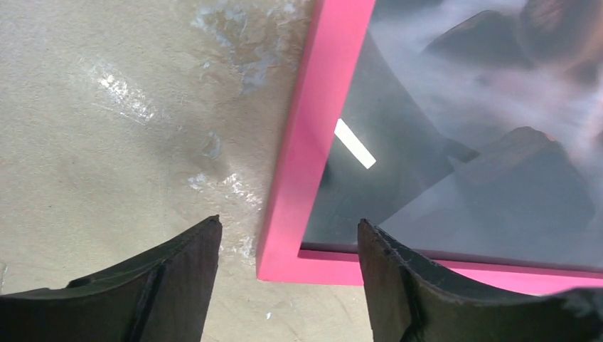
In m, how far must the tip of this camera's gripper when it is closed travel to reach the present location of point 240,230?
0.050

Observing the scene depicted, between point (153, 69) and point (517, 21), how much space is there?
0.176 metres

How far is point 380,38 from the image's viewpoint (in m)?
0.141

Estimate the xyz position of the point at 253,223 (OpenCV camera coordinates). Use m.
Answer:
(-0.032, 0.030, 0.184)

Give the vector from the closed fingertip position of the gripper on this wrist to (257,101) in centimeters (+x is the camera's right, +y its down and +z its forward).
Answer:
(-1.6, -6.0, 0.3)

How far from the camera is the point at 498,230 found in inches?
8.31

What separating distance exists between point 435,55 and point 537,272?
19.3 centimetres

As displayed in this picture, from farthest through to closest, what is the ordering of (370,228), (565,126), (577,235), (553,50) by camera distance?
(577,235) → (565,126) → (553,50) → (370,228)

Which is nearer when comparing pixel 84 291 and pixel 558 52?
pixel 84 291

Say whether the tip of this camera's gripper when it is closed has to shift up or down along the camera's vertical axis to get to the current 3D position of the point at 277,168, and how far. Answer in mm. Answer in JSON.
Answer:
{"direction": "up", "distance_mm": 27}

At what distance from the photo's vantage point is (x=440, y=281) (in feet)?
0.248

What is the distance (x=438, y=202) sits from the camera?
0.627 feet

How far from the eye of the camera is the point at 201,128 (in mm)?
153

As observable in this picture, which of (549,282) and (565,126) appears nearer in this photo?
(565,126)

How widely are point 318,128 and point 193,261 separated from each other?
79 millimetres

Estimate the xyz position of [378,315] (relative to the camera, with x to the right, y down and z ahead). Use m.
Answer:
(0.025, 0.049, 0.106)

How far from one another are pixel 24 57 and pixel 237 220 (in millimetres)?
122

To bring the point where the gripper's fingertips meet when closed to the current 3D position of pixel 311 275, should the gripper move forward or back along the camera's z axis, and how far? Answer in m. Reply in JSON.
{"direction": "forward", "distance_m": 0.038}

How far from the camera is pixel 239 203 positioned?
17.6 centimetres

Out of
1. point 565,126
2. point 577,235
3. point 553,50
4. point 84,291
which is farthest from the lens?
point 577,235

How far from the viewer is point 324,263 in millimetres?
184

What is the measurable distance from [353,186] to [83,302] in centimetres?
13.9

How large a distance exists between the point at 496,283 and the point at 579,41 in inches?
6.44

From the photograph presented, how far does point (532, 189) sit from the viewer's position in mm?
200

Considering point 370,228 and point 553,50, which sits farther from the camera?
point 553,50

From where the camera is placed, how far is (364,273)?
0.426ft

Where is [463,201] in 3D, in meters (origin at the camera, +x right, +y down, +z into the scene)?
(0.100, 0.017, 0.194)
